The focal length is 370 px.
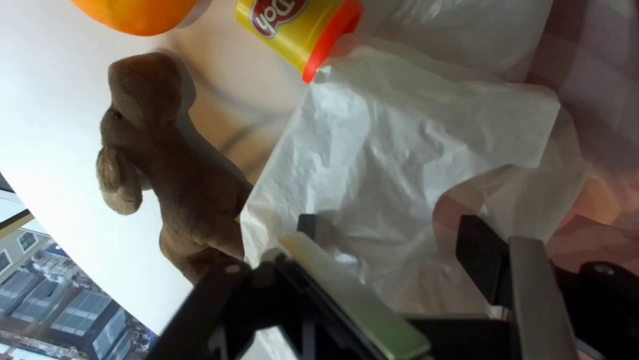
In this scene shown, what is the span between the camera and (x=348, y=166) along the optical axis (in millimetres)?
154

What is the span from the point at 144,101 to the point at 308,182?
0.402 ft

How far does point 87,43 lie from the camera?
260 millimetres

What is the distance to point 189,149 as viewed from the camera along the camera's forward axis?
10.54 inches

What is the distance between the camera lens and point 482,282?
143mm

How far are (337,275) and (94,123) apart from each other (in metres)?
0.285

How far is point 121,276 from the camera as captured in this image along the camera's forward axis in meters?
0.418

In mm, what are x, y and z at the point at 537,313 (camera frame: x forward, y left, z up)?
(86, -50, -31)

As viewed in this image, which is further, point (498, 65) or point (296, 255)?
point (498, 65)

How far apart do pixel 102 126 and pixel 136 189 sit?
0.150 feet

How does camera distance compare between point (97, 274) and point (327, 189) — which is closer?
point (327, 189)

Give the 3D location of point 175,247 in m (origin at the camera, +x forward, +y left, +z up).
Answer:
(0.290, 0.115, -0.052)

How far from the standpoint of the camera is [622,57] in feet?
0.600

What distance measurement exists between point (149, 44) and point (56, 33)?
0.232ft

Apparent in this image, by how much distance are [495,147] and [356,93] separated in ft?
0.193

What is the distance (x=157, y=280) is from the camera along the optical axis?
0.409m

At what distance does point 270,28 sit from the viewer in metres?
0.189

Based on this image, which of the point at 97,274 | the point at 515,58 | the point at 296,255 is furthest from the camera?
the point at 97,274

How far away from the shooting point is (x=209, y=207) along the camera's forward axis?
0.274 metres

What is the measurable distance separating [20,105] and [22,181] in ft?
0.301

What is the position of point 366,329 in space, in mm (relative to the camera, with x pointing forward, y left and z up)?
(78, -10, -31)

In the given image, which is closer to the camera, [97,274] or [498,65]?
[498,65]

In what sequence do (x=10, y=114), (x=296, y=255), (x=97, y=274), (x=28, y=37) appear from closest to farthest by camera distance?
1. (x=296, y=255)
2. (x=28, y=37)
3. (x=10, y=114)
4. (x=97, y=274)
